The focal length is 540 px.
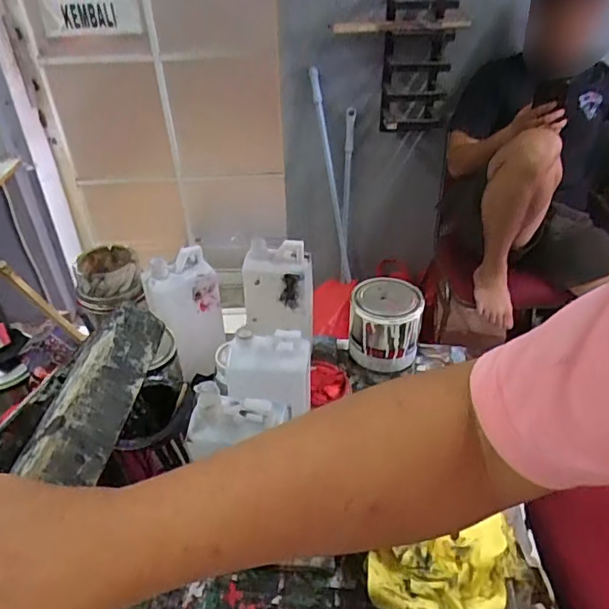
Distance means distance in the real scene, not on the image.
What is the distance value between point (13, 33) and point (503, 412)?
2.489 metres

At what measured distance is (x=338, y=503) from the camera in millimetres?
274

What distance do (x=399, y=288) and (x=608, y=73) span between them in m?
1.510

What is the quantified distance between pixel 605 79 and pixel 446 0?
0.624 metres

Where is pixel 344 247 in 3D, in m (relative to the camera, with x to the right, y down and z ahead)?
(0.207, -0.290, 2.748)

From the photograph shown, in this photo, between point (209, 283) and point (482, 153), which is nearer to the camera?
point (209, 283)

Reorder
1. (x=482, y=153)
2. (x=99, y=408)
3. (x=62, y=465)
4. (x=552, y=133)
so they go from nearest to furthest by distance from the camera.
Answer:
(x=62, y=465)
(x=99, y=408)
(x=552, y=133)
(x=482, y=153)

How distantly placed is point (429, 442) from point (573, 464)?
0.073 m

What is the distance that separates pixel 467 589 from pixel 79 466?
1.520ft

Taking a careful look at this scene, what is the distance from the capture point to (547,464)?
0.934 feet

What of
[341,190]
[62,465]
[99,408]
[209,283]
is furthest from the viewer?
[341,190]

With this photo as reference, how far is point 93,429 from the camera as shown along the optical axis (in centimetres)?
31.6

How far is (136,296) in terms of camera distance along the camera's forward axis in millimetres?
799

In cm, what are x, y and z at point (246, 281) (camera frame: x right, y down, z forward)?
(-8.6, -3.5, 79.6)

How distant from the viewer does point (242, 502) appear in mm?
254

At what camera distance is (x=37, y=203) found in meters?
2.220

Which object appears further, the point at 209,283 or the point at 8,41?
the point at 8,41

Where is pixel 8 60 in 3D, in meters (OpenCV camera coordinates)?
(-1.151, -0.948, 2.092)

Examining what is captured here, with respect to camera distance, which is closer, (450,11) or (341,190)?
(450,11)

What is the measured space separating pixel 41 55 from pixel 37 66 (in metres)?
0.058

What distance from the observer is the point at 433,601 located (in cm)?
56.1

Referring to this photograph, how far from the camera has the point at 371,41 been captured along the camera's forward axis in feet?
7.269

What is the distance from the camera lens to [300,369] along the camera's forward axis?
0.619 m
